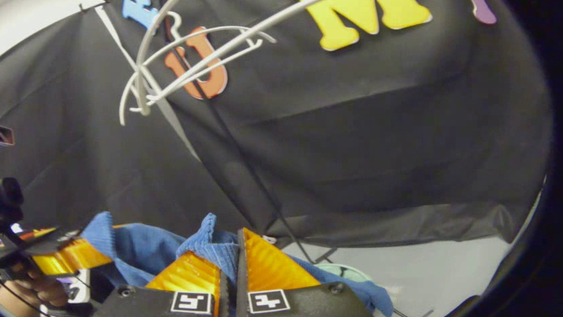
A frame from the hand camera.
> Does pixel (347, 247) sit beyond the 2000 mm mark from the camera? Answer yes or no.
no
> Please tell me the depth of pixel (128, 69) as seen from the camera. Answer in millimetres. Just the number.
748
> the camera and pixel (62, 165) less than 270 mm apart? Answer yes or no.
no
